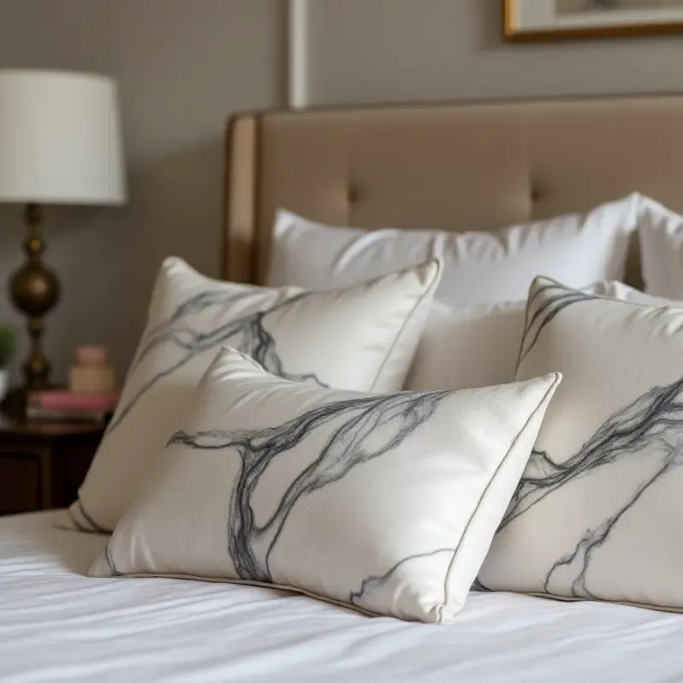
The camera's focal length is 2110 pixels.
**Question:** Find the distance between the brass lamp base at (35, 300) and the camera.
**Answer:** about 3.87m

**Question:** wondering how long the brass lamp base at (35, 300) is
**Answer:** about 0.34m

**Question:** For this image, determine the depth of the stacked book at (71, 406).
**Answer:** about 3.65m

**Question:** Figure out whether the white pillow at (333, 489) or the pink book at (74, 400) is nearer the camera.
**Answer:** the white pillow

